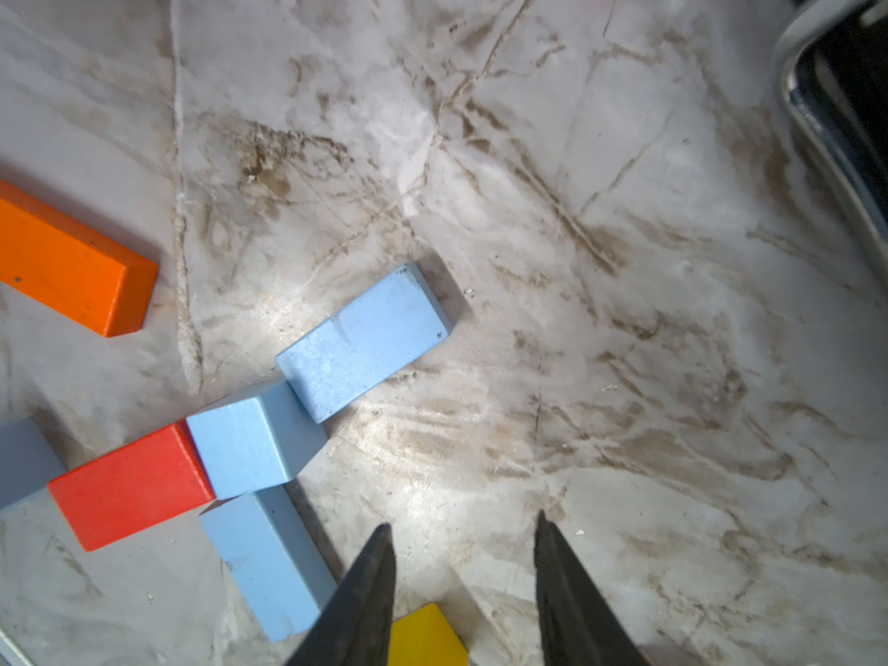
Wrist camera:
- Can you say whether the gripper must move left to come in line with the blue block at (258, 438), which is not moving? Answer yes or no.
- Yes.
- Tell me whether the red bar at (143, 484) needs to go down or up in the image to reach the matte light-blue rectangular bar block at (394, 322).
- Up.
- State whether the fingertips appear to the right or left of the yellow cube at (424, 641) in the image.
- Right.
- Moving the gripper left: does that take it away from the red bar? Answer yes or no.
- No.
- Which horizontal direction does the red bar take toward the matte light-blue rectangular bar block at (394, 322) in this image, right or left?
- Right.
